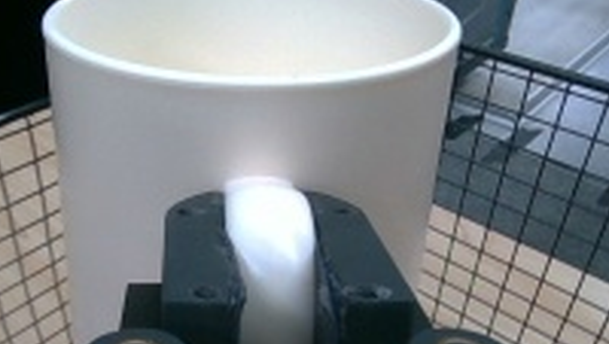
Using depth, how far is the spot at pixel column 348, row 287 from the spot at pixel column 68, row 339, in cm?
Estimated: 28.9 centimeters.
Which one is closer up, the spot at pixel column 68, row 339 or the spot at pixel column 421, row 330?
The closer one is the spot at pixel column 421, row 330.
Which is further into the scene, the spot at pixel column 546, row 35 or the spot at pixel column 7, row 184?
The spot at pixel column 546, row 35 is the more distant one.
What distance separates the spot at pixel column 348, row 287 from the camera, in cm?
Looks like 7.6 centimeters.
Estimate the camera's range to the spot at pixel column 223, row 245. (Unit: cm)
8.4 centimeters or so.
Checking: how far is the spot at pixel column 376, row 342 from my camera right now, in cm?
About 7.5 centimeters.
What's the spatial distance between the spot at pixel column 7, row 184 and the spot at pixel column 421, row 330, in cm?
Looks like 41.4 centimeters.
